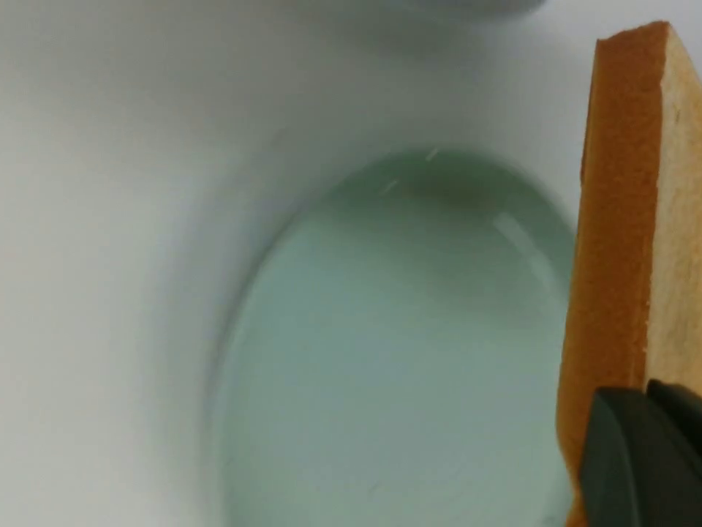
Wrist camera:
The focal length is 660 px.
Estimate the distance from the camera to the point at [202, 191]. Tell me briefly.
17.5 centimeters.

Estimate the distance from the camera to the point at [476, 173]. Tell me briefly.
23.6 centimeters.

Estimate the distance from the camera to the point at [475, 29]. Tell me briefly.
25.1 centimeters.

Estimate the distance from the camera to the point at [443, 75]. Tell me briefly.
23.7 centimeters.

Estimate the distance from the camera to the point at [370, 379]. Tell me briefly.
20.2 centimeters.

Estimate the distance from the camera to the point at [208, 59]. Tell me briefly.
18.0 centimeters.

Say the depth of the point at [224, 371]. Tell me briefly.
Depth: 17.3 centimeters.

